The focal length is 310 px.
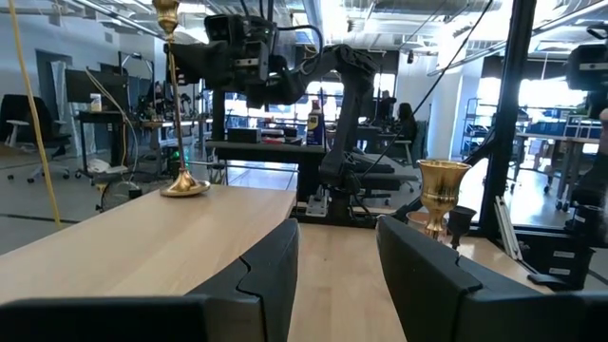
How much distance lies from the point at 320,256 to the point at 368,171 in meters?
0.586

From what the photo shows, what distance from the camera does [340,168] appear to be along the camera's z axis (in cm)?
75.8

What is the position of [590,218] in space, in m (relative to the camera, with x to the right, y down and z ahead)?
(0.660, 0.104, 0.708)

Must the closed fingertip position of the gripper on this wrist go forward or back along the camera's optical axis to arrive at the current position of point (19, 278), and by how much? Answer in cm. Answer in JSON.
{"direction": "forward", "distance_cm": 8.9}

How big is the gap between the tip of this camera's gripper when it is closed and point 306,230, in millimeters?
619

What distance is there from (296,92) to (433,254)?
0.556 metres

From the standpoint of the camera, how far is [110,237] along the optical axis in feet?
0.884

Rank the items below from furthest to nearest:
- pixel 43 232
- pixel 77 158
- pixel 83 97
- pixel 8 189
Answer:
pixel 77 158, pixel 83 97, pixel 8 189, pixel 43 232

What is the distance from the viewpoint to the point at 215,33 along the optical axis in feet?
1.526

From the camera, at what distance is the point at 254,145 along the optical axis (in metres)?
1.120

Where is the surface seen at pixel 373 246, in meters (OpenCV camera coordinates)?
(0.142, 0.152, 0.648)

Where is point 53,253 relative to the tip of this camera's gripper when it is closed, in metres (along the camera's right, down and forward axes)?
(-0.206, 0.042, 0.126)

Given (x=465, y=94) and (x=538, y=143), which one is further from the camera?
(x=465, y=94)

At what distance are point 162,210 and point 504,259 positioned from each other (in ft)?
2.103

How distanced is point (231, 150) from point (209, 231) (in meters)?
0.859

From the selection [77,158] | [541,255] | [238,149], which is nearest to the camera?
[541,255]

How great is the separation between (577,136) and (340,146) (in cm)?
434.8

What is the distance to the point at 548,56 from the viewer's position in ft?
14.031

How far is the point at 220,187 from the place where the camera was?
0.475 m

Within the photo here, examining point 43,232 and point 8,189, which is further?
point 8,189

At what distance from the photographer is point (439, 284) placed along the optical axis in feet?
0.216

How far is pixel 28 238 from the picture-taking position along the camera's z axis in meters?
2.426

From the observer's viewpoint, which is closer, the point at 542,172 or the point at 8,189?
the point at 8,189

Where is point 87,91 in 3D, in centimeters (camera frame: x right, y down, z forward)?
(-288.8, -109.1, 402.0)

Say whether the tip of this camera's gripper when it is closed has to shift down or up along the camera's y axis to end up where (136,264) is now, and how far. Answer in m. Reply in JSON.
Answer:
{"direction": "down", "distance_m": 0.048}

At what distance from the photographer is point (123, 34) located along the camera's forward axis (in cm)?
466.6

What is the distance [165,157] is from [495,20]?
5.136m
